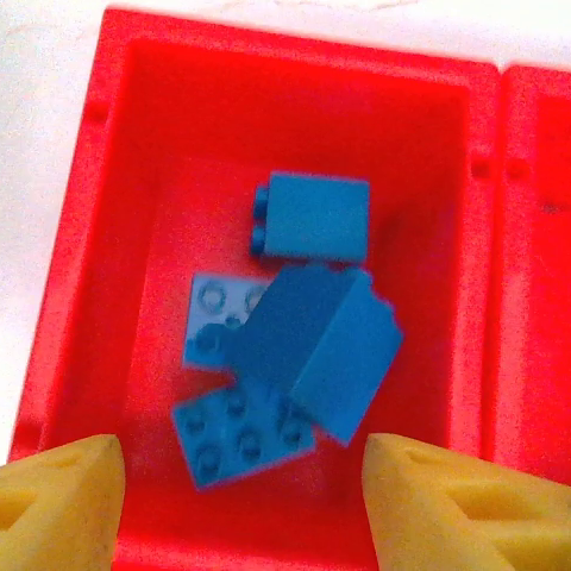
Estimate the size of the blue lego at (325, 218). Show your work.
Real size: about 4.4 cm
Endpoints: (254, 213), (368, 221)
Size in the image = sqrt((368 - 254)^2 + (221 - 213)^2) = 114 px
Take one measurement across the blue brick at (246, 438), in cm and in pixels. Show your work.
Real size: about 3.2 cm
Endpoints: (229, 387), (257, 471)
Size in the image = sqrt((257 - 229)^2 + (471 - 387)^2) = 89 px
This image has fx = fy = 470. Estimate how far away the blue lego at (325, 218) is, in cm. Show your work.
Distance from the camera = focal length * real size / size in the image = 470 * 4.4 / 114 = 18.1 cm
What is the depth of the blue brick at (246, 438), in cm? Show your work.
Distance from the camera = focal length * real size / size in the image = 470 * 3.2 / 89 = 16.9 cm
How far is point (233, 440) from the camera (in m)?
0.17
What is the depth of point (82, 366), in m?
0.14
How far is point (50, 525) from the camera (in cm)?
6.2
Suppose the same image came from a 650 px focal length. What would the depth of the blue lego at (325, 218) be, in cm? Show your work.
Distance from the camera = focal length * real size / size in the image = 650 * 4.4 / 114 = 25.1 cm
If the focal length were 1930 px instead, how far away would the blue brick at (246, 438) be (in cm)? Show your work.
Distance from the camera = focal length * real size / size in the image = 1930 * 3.2 / 89 = 69.4 cm
